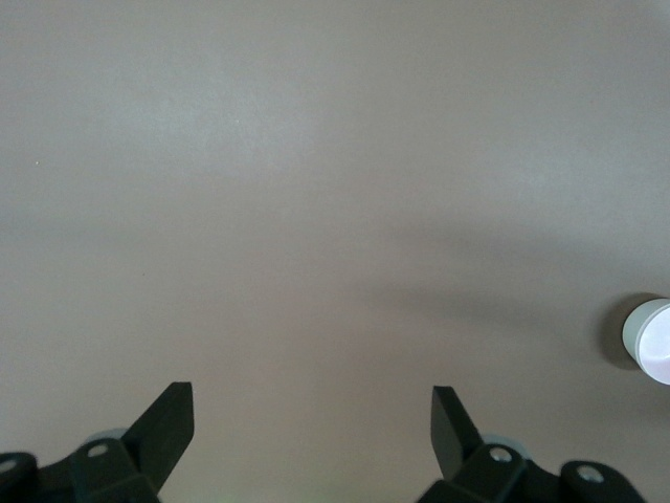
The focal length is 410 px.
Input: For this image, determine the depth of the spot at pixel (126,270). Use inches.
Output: 23.2 inches
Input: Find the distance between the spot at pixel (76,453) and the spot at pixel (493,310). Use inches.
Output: 22.5 inches
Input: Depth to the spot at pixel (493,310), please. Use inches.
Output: 23.3 inches
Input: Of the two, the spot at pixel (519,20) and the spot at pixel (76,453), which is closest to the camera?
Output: the spot at pixel (76,453)
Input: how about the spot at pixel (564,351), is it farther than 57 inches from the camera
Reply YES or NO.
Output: NO
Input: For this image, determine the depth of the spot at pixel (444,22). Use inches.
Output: 20.4 inches
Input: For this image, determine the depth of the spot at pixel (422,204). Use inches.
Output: 22.2 inches
